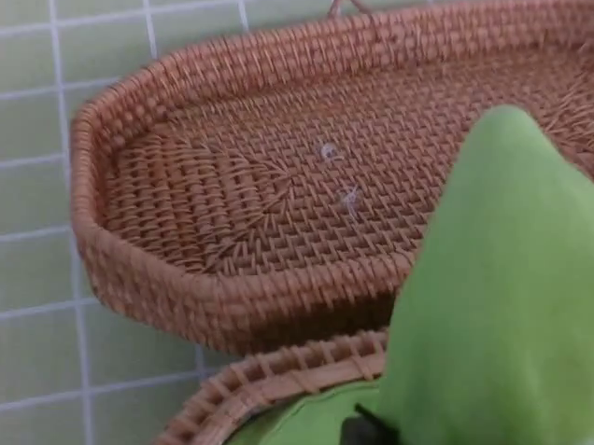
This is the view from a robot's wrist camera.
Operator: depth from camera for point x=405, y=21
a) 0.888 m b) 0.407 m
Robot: b) 0.407 m
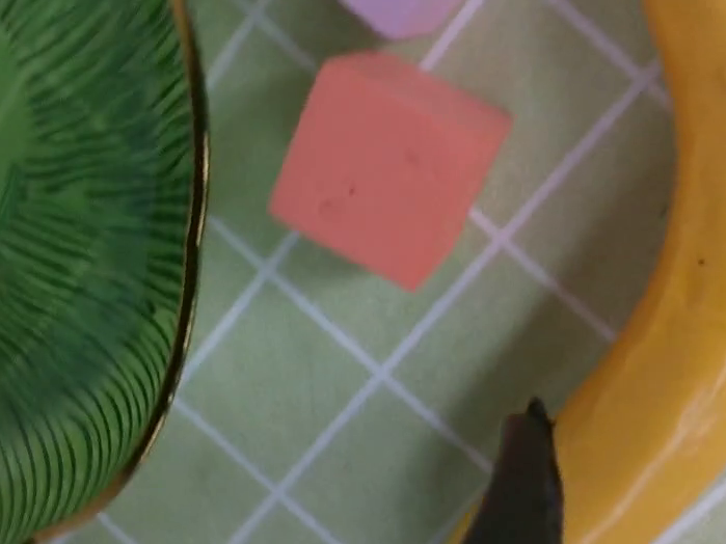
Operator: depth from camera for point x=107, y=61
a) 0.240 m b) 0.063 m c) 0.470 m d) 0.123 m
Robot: a) 0.240 m
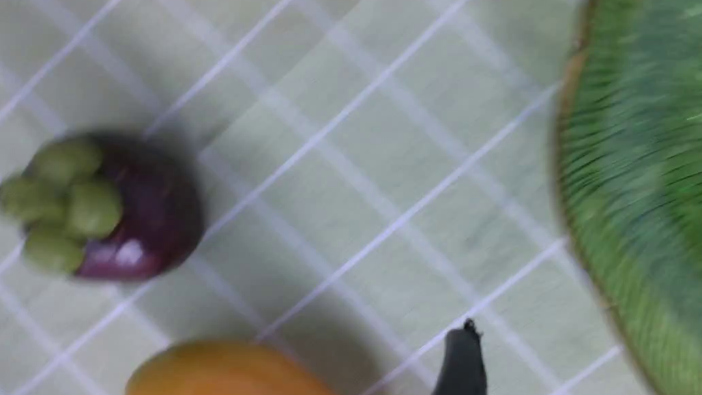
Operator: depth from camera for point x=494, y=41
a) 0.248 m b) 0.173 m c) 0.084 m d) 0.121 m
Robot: a) 0.248 m
